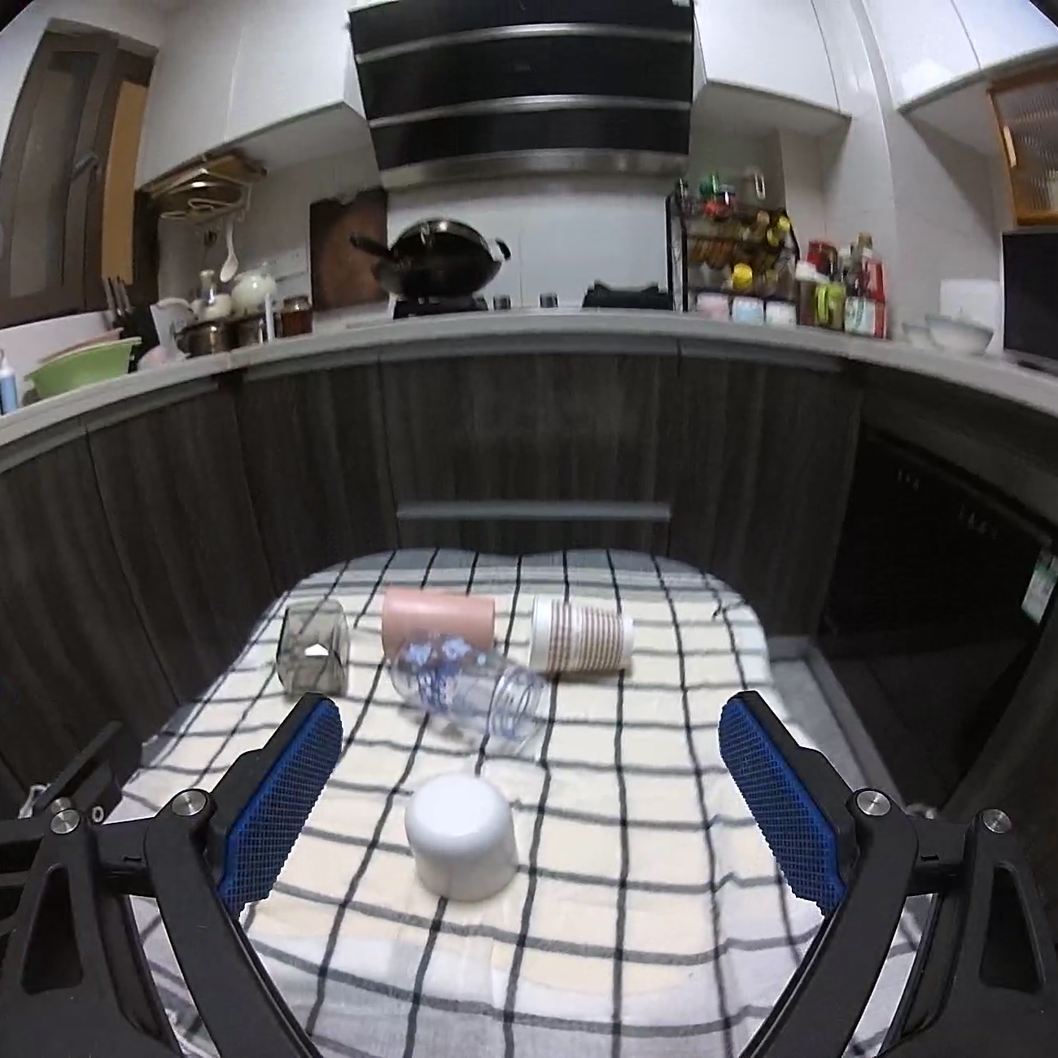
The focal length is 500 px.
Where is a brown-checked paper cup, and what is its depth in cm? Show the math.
Pixel: (579, 637)
Edges: (533, 634), (633, 639)
Size in the image = sqrt((633 - 533)^2 + (639 - 634)^2) = 100 px
Real size: about 9.5 cm
Distance from the camera = focal length * real size / size in the image = 500 * 9.5 / 100 = 47.5 cm
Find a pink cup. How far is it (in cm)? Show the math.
Pixel: (411, 611)
Edges: (382, 622), (494, 622)
Size in the image = 494 - 382 = 112 px
Real size: about 10.8 cm
Distance from the camera = focal length * real size / size in the image = 500 * 10.8 / 112 = 48.2 cm
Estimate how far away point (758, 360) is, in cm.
87.7
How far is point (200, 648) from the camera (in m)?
0.905
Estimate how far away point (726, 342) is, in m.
0.869
